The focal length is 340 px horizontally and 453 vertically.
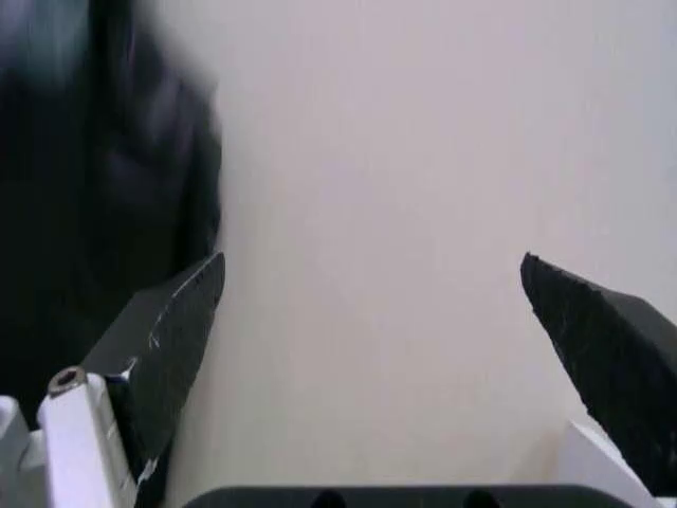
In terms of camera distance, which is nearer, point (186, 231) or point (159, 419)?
point (159, 419)

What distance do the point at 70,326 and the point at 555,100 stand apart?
474 mm

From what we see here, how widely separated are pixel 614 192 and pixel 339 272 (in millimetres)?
280

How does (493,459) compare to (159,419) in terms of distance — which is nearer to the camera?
(159,419)

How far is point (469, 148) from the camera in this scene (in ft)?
1.097

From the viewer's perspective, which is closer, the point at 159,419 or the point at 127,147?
the point at 159,419

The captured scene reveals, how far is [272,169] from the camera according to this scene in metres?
0.333

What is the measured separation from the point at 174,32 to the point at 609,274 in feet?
1.524

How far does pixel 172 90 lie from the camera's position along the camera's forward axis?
0.941 feet

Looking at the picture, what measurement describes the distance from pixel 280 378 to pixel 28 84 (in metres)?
0.288

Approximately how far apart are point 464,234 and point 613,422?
0.264 metres

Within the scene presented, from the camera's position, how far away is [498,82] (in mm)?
331

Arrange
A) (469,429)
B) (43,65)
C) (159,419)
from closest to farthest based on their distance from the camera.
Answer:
(159,419) → (43,65) → (469,429)

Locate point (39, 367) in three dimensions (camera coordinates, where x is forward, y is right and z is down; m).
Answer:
(0.292, -0.254, 0.072)

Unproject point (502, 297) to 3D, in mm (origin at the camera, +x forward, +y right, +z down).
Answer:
(342, 168, 32)

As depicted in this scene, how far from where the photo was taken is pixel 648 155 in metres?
0.336

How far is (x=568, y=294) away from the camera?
0.328 ft

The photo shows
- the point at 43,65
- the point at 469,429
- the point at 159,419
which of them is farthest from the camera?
the point at 469,429

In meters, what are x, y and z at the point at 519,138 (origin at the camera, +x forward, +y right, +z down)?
(0.334, 0.181, -0.086)

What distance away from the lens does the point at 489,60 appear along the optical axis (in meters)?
0.330

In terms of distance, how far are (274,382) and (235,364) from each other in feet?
0.136

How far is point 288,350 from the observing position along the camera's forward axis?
0.342 meters

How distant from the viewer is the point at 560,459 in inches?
13.86
